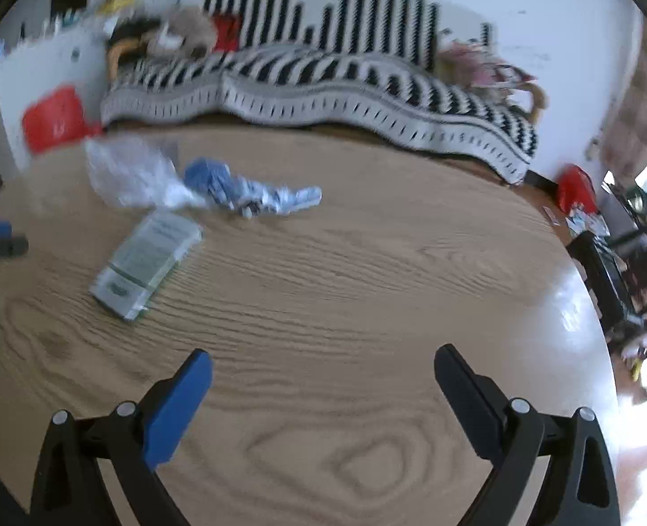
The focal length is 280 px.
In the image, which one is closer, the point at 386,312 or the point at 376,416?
the point at 376,416

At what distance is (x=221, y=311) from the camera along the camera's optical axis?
0.608 feet

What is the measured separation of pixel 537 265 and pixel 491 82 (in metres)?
0.863

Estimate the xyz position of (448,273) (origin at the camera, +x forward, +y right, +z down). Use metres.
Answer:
(0.233, 0.115, 0.009)

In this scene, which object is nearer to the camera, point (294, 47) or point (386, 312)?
point (386, 312)

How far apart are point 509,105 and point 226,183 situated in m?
1.121

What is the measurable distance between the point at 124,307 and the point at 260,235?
0.131 m

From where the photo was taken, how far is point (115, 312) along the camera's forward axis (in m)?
0.160

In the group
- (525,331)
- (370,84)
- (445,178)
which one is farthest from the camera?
(370,84)

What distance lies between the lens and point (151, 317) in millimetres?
173

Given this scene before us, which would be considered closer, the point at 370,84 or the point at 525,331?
the point at 525,331

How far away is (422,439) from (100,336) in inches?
9.64

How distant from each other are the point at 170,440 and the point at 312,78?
85.6 cm

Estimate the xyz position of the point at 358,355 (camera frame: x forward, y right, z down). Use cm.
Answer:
(17.6, 2.4, 6.2)

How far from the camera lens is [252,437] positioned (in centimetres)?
13.4

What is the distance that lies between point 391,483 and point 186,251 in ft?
0.749

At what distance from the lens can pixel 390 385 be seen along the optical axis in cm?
16.4

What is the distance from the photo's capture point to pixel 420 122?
703 mm

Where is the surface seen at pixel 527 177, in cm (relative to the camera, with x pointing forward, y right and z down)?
(146.5, 143.2, -61.8)

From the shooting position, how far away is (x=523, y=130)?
665mm

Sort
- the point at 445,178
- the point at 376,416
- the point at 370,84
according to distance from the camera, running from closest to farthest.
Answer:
the point at 376,416 < the point at 445,178 < the point at 370,84

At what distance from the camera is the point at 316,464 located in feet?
0.418

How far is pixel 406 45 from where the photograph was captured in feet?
2.965
